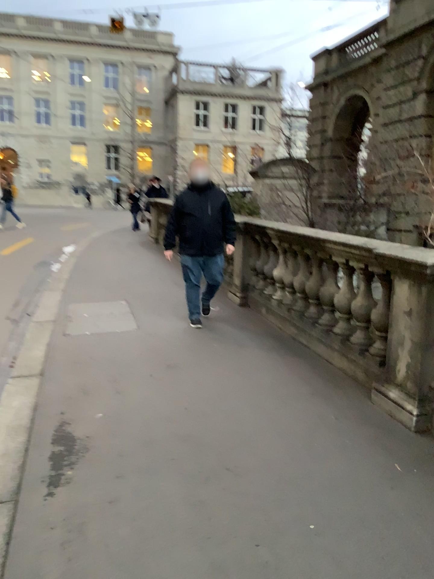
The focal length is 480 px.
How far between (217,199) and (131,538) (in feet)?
11.6

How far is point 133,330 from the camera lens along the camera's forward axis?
4.88m

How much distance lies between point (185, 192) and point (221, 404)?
8.00ft

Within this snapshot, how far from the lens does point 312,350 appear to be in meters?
4.28

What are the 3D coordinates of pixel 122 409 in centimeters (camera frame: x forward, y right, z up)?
(314, -62, -83)

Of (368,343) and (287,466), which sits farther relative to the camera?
(368,343)

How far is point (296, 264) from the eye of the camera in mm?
4707

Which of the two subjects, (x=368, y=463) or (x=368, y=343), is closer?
(x=368, y=463)

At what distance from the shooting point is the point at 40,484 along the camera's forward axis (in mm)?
2387

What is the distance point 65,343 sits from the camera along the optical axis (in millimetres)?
4461

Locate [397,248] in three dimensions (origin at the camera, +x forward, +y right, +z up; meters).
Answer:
(2.98, 1.13, 0.21)

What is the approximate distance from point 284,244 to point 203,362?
1.62 metres

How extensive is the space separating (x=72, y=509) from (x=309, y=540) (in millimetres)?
1074

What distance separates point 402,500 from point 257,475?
694 mm

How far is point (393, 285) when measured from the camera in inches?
121

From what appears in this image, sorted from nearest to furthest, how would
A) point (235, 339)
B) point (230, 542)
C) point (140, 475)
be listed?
1. point (230, 542)
2. point (140, 475)
3. point (235, 339)

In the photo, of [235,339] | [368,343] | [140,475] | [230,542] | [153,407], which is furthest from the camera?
[235,339]

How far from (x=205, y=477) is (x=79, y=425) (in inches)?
37.3

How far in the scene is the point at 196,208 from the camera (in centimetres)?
485

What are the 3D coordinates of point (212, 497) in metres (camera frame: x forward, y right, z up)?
(2.27, -0.02, -1.02)

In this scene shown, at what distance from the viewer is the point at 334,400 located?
330 cm

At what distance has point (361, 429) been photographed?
2891 mm
